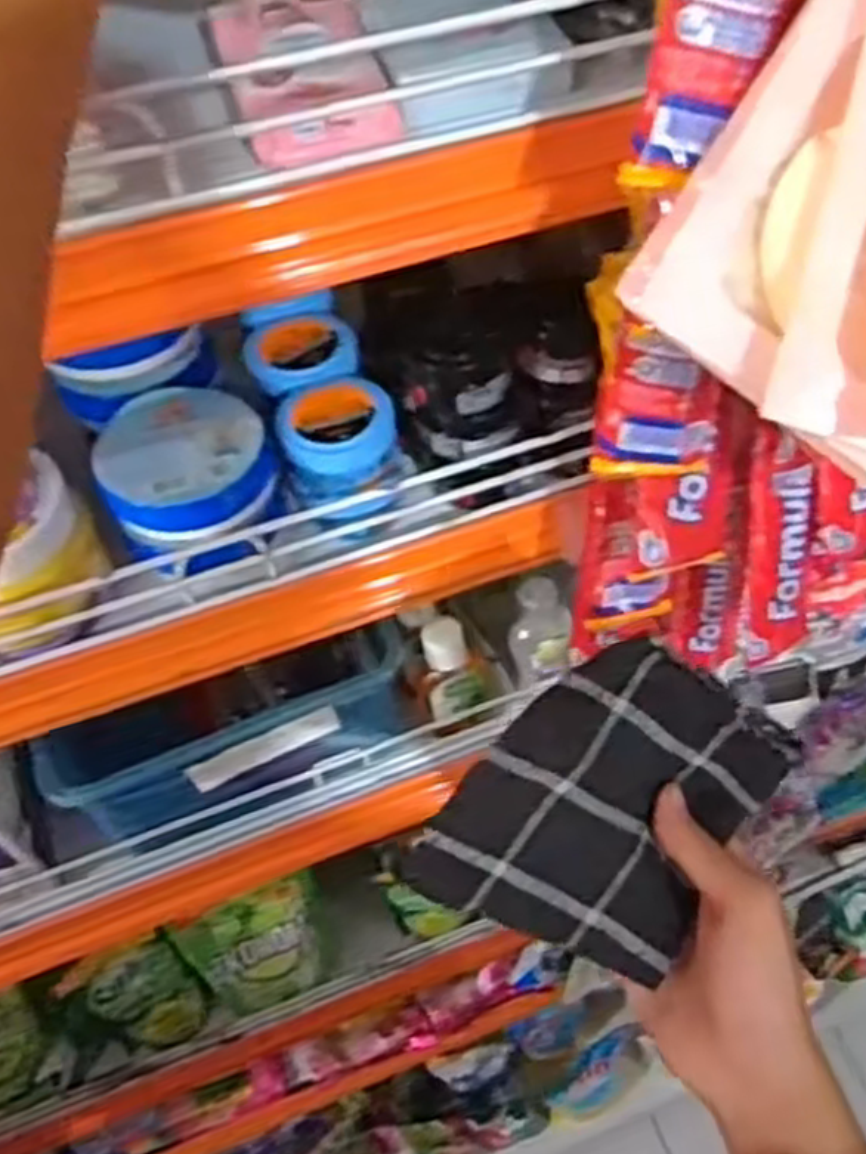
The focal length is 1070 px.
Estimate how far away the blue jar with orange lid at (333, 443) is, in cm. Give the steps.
Opposite edges: (323, 383), (361, 522)
Real span: about 7.0 cm
Apparent span = sqrt((361 - 323)^2 + (522 - 383)^2) = 144 px
Depth = focal length * real span / apparent span = 1070 * 7.0 / 144 = 52.0 cm
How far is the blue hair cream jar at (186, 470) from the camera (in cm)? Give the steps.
Opposite edges: (91, 479), (281, 479)
Real span: about 8.9 cm
Apparent span = 281 - 91 = 190 px
Depth = focal length * real span / apparent span = 1070 * 8.9 / 190 = 50.1 cm
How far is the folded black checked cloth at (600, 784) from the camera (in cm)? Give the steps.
Opposite edges: (669, 648), (506, 929)
Real span: about 12.7 cm
Apparent span = sqrt((669 - 506)^2 + (929 - 648)^2) = 325 px
Depth = focal length * real span / apparent span = 1070 * 12.7 / 325 = 41.8 cm
